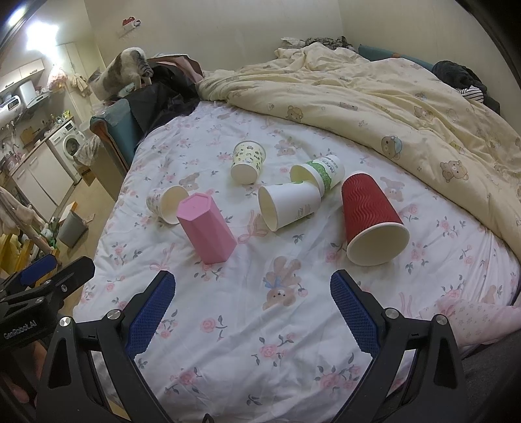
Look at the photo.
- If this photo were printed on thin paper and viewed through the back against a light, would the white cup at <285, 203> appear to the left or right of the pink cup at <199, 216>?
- left
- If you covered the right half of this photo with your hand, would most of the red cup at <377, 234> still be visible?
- no
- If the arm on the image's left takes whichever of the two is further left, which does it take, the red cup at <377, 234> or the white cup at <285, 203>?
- the white cup
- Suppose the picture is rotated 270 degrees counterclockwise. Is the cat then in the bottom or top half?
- top
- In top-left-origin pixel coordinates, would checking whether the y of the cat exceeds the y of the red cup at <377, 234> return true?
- no
